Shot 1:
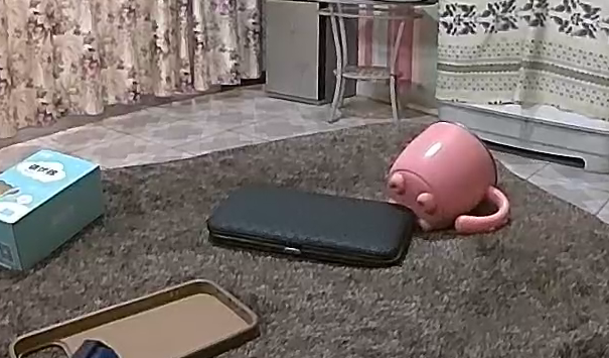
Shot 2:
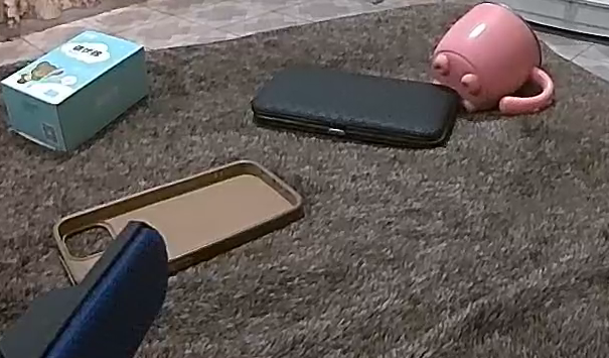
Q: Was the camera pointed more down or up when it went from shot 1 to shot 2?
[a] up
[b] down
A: b
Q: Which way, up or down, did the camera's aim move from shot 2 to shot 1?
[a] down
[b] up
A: b
